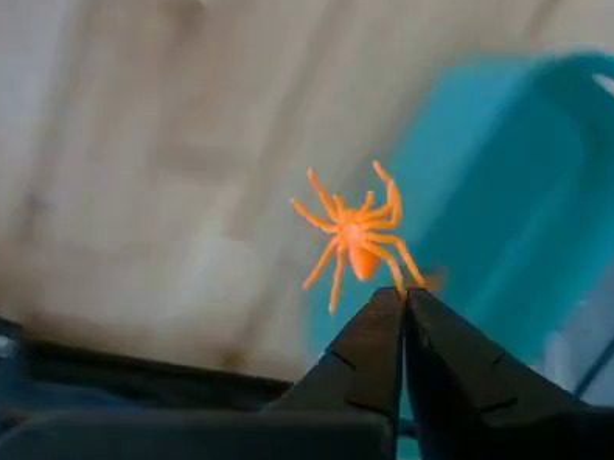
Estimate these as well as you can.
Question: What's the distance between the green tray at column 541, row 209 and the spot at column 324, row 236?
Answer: 13.8 cm

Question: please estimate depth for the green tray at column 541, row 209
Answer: 29.7 cm

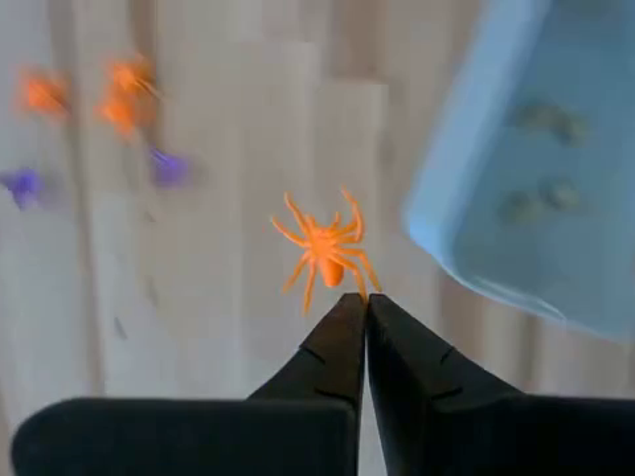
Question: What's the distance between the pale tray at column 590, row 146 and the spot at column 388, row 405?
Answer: 29.6 cm

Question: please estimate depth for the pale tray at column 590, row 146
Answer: 29.5 cm

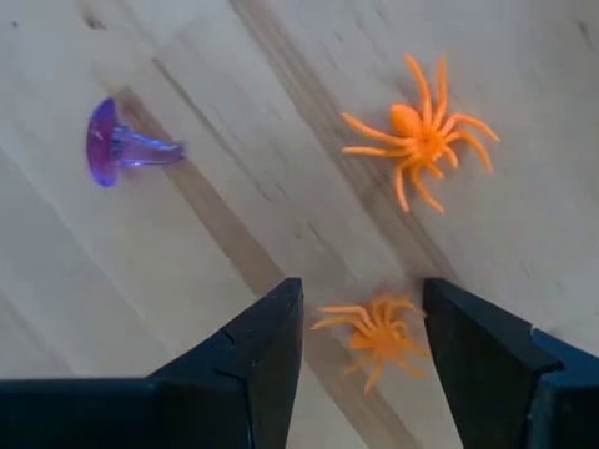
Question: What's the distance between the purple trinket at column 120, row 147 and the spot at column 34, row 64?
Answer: 3.4 cm

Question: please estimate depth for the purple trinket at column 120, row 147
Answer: 11.8 cm

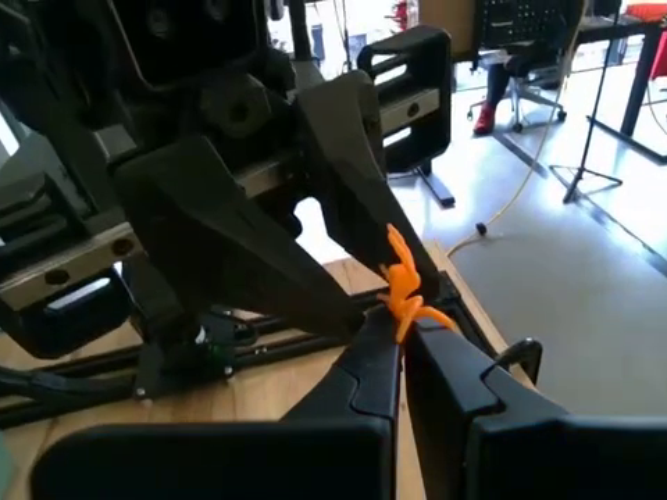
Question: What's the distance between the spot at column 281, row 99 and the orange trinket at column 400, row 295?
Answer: 9.4 cm

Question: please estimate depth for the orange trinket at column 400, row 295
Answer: 10.8 cm

